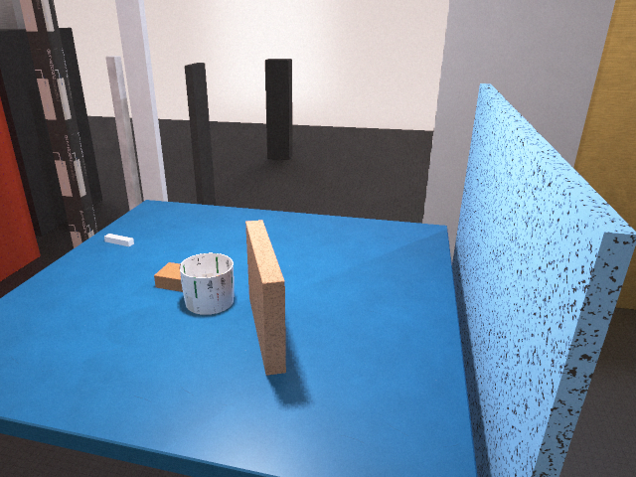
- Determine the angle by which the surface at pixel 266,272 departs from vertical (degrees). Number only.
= 89
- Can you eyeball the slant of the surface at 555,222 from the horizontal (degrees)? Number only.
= 90
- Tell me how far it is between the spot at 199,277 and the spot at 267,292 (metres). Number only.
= 0.28
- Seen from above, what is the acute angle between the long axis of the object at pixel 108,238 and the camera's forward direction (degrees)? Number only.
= 70
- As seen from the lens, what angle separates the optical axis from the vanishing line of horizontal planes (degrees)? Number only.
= 25
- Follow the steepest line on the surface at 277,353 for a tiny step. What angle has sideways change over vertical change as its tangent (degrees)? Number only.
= 0
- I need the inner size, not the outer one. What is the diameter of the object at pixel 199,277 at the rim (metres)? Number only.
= 0.09
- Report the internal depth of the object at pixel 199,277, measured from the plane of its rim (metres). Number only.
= 0.07
